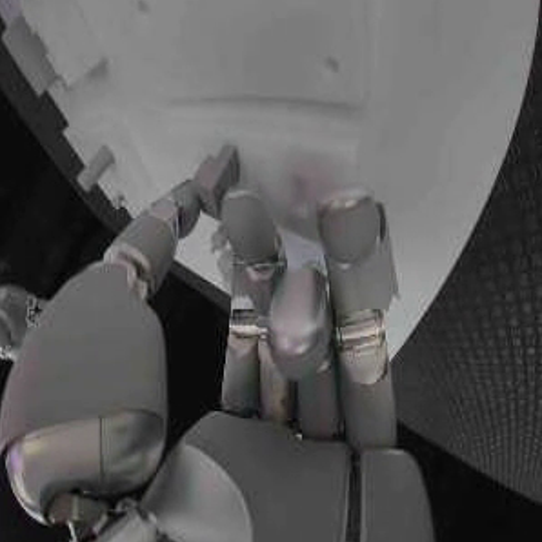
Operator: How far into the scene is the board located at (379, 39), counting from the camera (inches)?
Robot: Maybe 2.4 in.
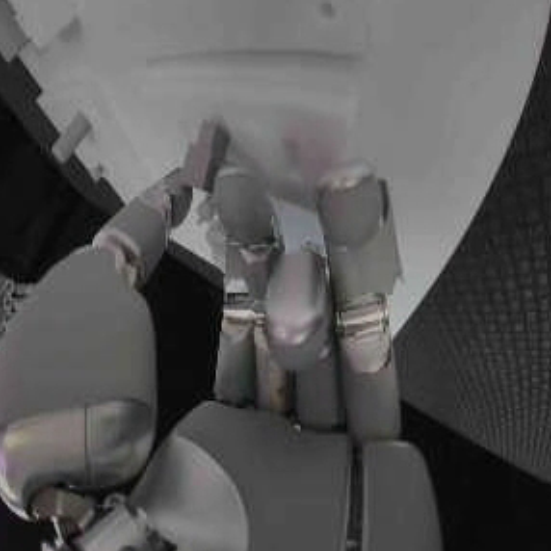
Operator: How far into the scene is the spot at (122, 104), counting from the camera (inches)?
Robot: Maybe 5.6 in.
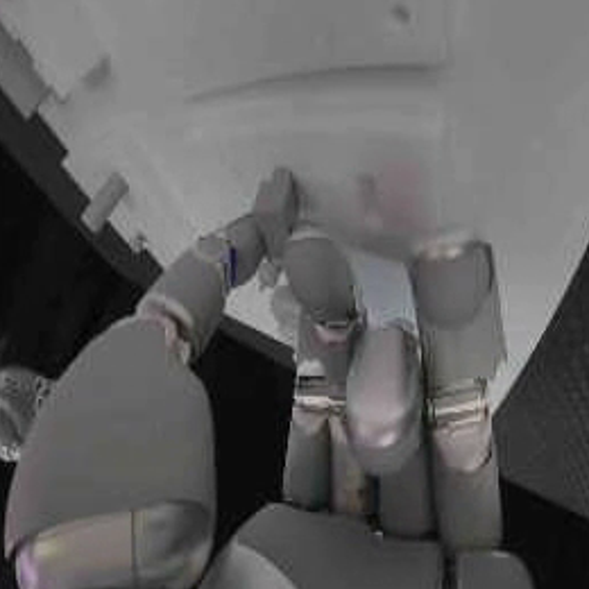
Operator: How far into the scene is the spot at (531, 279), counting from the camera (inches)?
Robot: Maybe 4.0 in.
